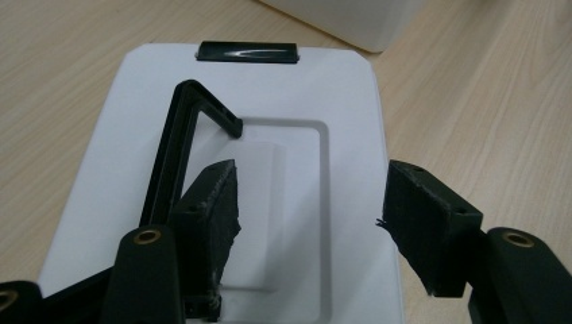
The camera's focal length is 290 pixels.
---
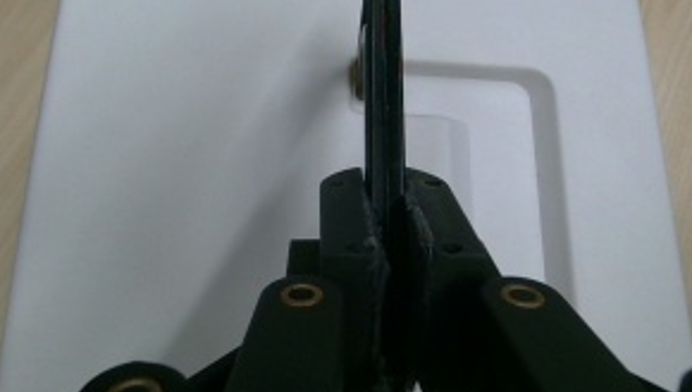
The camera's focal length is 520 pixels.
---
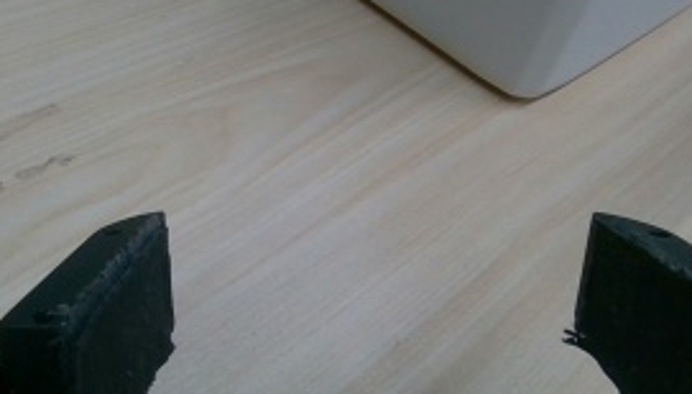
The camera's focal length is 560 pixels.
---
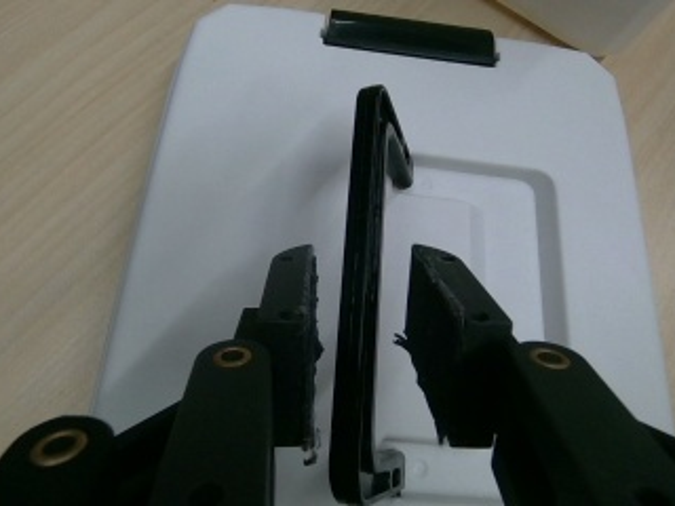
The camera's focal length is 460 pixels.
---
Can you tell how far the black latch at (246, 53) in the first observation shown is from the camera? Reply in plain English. The black latch at (246, 53) in the first observation shown sits 195 mm from the camera.
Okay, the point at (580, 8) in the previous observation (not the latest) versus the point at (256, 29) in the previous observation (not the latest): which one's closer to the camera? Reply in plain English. Between the point at (256, 29) in the previous observation (not the latest) and the point at (580, 8) in the previous observation (not the latest), the nearer to the camera turns out to be the point at (580, 8) in the previous observation (not the latest).
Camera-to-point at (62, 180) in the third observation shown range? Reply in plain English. The depth of the point at (62, 180) in the third observation shown is 179 mm.
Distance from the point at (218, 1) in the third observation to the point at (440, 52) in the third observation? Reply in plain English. Measured in 3D, the distance from the point at (440, 52) in the third observation to the point at (218, 1) in the third observation is 104 mm.
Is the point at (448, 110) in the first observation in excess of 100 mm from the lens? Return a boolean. true
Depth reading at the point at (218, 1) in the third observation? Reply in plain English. The distance between the lens and the point at (218, 1) in the third observation is 255 mm.
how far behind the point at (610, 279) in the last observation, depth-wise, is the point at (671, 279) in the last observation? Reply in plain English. The extra depth of the point at (671, 279) in the last observation over the point at (610, 279) in the last observation is 34 mm.
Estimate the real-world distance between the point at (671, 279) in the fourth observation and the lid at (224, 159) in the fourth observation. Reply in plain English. The Euclidean distance from the point at (671, 279) in the fourth observation to the lid at (224, 159) in the fourth observation measures 185 mm.
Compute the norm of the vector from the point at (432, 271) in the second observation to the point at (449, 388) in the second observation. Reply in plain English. The estimated distance from the point at (449, 388) in the second observation to the point at (432, 271) in the second observation is 18 mm.
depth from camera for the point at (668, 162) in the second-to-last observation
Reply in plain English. The point at (668, 162) in the second-to-last observation has a depth from the camera of 224 mm.
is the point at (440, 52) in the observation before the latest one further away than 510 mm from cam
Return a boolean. false
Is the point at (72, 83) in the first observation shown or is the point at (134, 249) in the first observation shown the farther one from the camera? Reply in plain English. Checking the point at (72, 83) in the first observation shown against the point at (134, 249) in the first observation shown, the farther from the camera turns out to be the point at (72, 83) in the first observation shown.
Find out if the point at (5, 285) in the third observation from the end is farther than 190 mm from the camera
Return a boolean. true
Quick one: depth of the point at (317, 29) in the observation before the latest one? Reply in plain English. The z-distance from the camera to the point at (317, 29) in the observation before the latest one is 250 mm.
